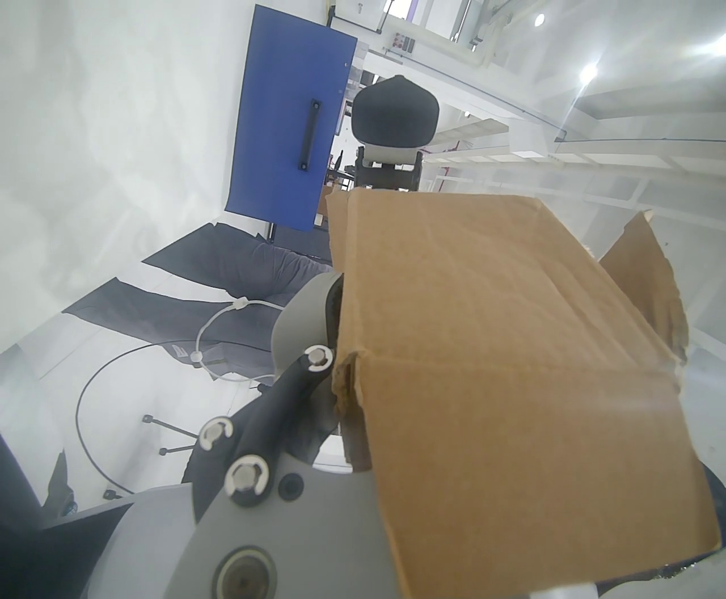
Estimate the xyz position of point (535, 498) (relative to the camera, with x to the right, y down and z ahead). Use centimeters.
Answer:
(3.6, 4.0, 5.1)

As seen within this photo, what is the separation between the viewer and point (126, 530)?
31.8 centimetres

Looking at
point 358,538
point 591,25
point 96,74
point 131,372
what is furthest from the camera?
point 591,25

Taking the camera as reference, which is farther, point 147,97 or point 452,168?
point 452,168

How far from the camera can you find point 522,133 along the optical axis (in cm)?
502.9

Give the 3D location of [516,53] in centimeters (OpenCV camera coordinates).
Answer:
(313.2, -472.0, 481.9)

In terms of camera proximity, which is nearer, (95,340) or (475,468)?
(475,468)

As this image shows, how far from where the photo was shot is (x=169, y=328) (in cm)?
75.4

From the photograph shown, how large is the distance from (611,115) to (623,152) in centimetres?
87.7

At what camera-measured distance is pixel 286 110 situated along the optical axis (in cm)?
53.1

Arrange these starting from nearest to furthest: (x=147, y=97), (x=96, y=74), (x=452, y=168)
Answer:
(x=96, y=74) → (x=147, y=97) → (x=452, y=168)

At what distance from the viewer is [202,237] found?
87.0 centimetres

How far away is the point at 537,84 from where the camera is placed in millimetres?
4665

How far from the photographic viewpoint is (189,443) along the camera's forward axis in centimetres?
243.3

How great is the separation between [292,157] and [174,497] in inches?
25.14

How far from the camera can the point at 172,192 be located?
1.092 feet

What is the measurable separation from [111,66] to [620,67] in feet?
20.692

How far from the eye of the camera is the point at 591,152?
14.545 ft

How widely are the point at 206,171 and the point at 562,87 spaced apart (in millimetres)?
6563

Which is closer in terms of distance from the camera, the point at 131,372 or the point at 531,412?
the point at 531,412

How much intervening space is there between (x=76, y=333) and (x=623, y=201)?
264.90 inches

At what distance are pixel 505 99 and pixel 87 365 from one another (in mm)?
6668

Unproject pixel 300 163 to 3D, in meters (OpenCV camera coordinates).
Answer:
(-0.113, -0.297, 0.586)
